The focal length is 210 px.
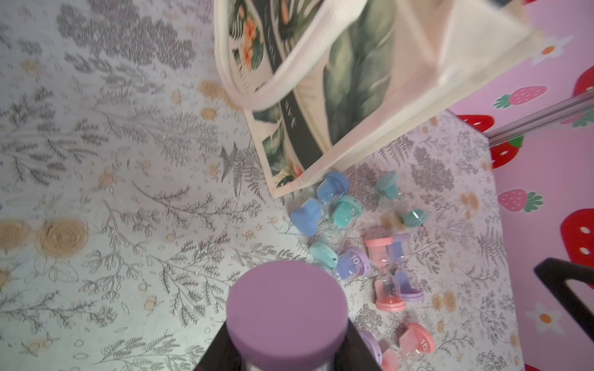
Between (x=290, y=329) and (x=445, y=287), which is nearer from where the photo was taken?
(x=290, y=329)

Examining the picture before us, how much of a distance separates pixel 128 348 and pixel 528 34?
0.389 metres

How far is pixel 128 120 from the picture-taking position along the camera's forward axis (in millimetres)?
259

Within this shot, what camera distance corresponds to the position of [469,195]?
513 millimetres

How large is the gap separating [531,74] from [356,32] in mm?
647

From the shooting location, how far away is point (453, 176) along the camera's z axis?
50.3 cm

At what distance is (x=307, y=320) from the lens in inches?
2.60

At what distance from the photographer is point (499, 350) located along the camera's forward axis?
1.412ft

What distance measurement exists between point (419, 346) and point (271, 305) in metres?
0.371

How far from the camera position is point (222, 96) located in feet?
1.036

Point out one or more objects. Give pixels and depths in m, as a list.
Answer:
- purple hourglass [286, 314]: 0.067 m

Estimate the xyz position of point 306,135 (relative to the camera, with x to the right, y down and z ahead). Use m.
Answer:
(0.018, -0.057, 0.223)

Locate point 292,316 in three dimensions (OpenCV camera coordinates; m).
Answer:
(0.001, 0.037, 0.067)

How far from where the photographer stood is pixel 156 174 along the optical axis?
0.257 metres

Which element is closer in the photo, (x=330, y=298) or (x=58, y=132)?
(x=330, y=298)

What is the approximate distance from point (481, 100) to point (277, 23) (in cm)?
62.9

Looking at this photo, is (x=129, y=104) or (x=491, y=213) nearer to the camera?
(x=129, y=104)

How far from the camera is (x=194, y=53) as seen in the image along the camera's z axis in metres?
0.313
